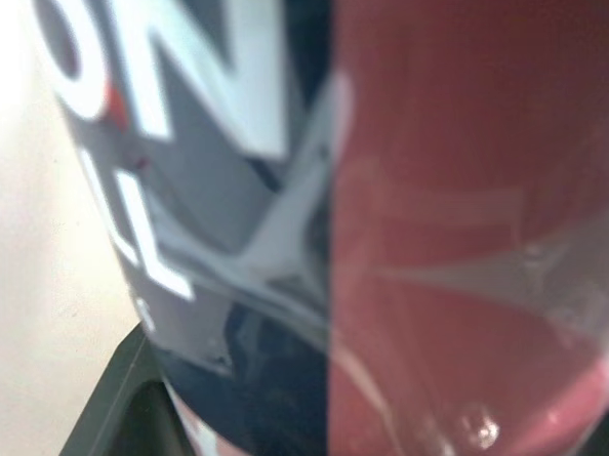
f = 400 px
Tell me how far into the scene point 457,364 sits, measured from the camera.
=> That's 40 mm.
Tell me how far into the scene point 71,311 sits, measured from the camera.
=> That's 136 mm.
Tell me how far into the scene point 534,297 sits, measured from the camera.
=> That's 40 mm.
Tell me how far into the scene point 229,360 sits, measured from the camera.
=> That's 46 mm.
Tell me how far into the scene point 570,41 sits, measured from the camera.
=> That's 29 mm.
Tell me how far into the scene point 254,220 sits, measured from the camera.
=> That's 36 mm.
